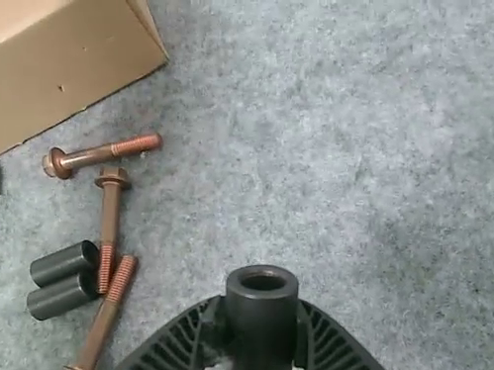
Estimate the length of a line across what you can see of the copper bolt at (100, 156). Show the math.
True span: about 6.2 cm
Edges: (42, 165), (144, 151)
Span in pixels = sqrt((144 - 42)^2 + (165 - 151)^2) = 103 px
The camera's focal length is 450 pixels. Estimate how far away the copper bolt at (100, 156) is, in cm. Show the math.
Depth = focal length * true span / span in pixels = 450 * 6.2 / 103 = 27.1 cm
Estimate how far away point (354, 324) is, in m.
0.216
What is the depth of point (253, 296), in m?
0.111
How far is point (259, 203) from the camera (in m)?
0.250
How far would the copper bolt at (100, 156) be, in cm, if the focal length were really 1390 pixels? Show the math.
Depth = focal length * true span / span in pixels = 1390 * 6.2 / 103 = 83.7 cm
